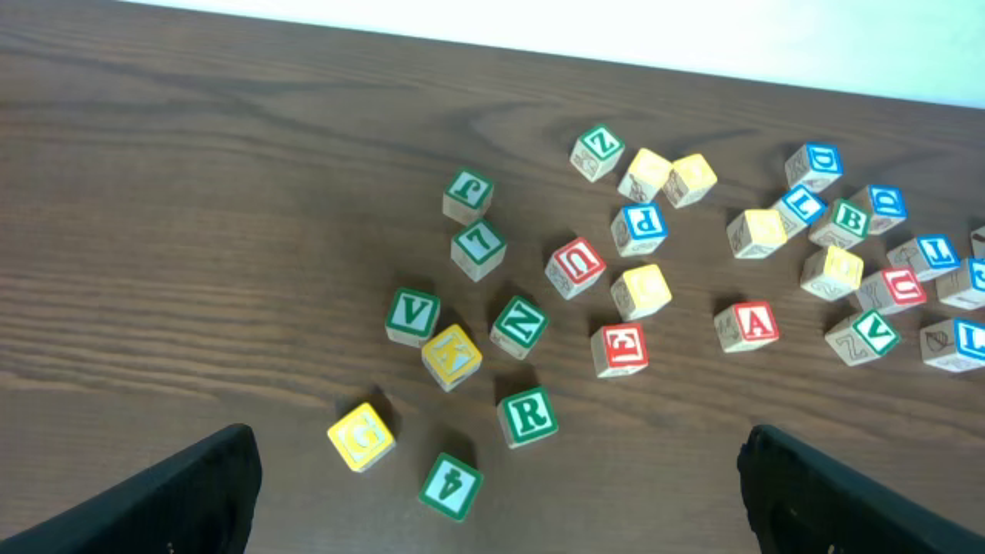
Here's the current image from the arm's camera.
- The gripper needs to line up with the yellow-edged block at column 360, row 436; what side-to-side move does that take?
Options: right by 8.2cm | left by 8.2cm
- left by 8.2cm
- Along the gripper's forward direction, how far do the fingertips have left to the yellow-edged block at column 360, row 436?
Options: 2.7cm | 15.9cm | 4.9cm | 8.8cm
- 15.9cm
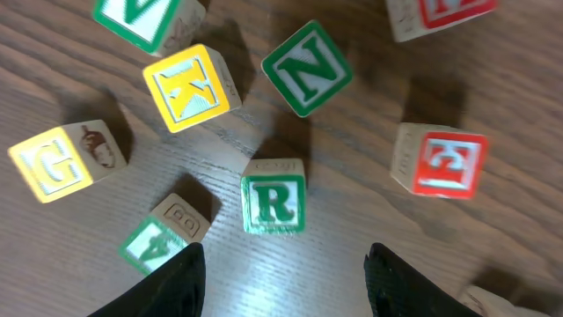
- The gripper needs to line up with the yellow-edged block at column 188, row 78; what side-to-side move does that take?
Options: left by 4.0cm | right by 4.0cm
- left by 4.0cm
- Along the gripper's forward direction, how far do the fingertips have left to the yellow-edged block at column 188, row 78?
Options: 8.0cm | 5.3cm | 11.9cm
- 5.3cm
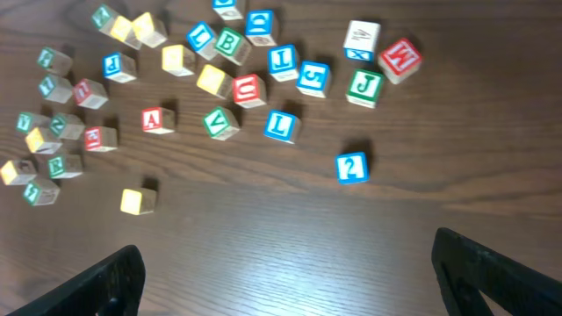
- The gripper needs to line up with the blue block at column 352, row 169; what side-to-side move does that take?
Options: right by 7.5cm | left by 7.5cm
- right by 7.5cm
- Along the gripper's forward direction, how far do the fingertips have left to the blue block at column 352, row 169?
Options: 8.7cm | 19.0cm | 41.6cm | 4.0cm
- 19.0cm
